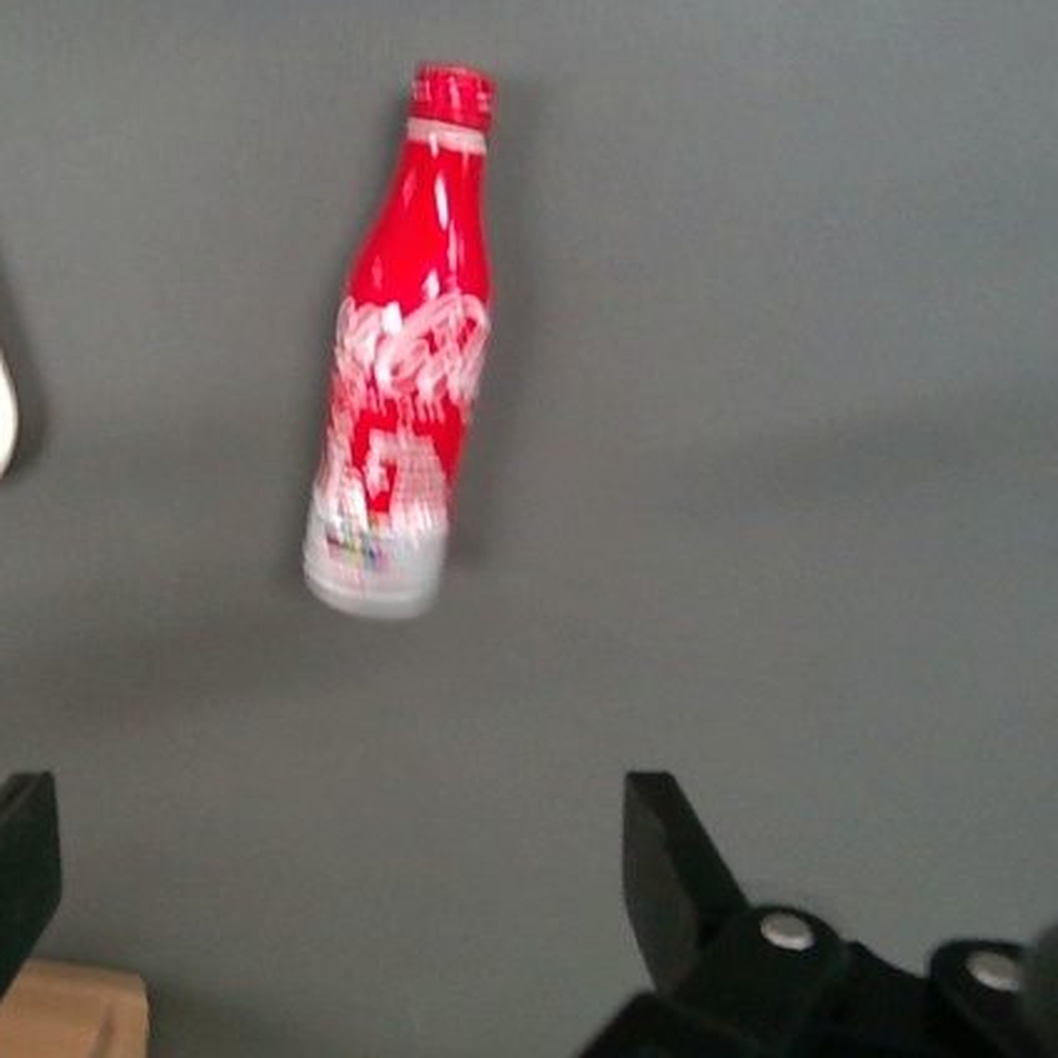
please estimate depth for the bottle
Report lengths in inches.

About 12.6 inches

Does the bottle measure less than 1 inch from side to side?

Nope

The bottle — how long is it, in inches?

About 7.5 inches

